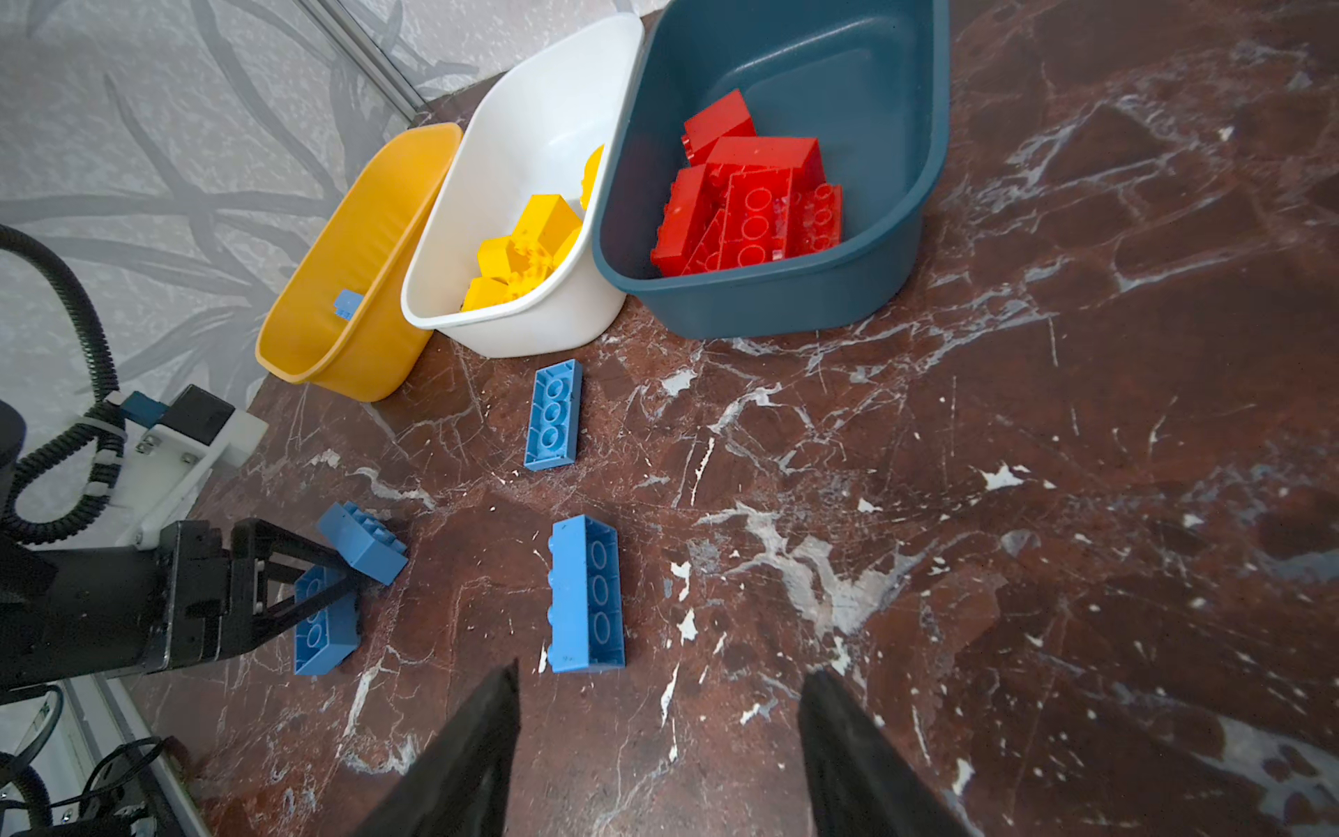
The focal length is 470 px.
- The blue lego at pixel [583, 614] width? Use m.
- Best guess: 0.035 meters.
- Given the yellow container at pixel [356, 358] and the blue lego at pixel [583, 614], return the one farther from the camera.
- Farther: the yellow container
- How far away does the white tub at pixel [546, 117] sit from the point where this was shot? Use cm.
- Depth: 42.0 centimeters.
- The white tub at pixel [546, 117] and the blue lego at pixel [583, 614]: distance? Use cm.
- ~39.9 centimeters
